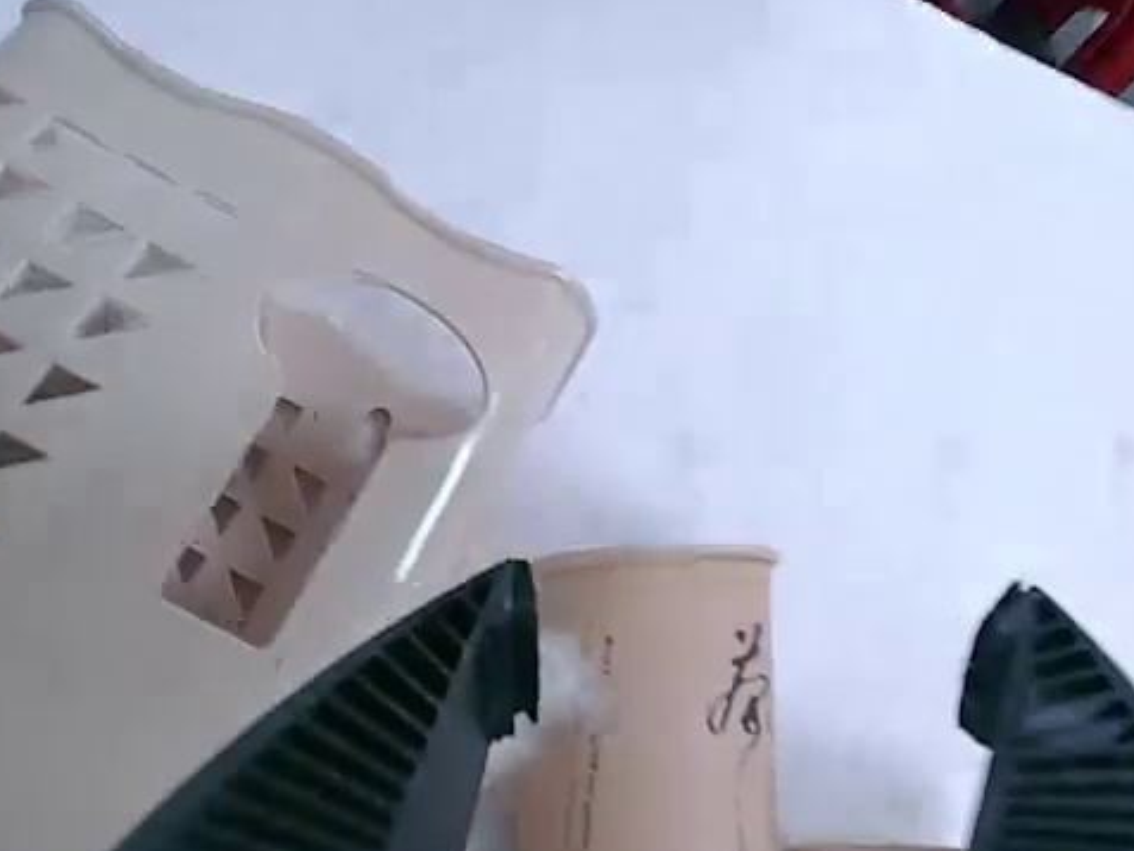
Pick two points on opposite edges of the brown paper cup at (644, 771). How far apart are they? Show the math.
Actual span ≈ 5.2 cm
Edge pixels: (527, 773), (774, 769)
Span in the image = √((774 − 527)² + (773 − 769)²) = 247 px
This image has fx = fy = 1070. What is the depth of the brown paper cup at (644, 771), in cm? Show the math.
Depth = focal length × actual span ÷ span in the image = 1070 × 5.2 ÷ 247 = 22.5 cm
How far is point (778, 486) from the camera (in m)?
0.315
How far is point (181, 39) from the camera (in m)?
0.313
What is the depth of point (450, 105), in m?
0.330
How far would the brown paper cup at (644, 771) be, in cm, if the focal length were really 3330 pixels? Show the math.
Depth = focal length × actual span ÷ span in the image = 3330 × 5.2 ÷ 247 = 70.1 cm
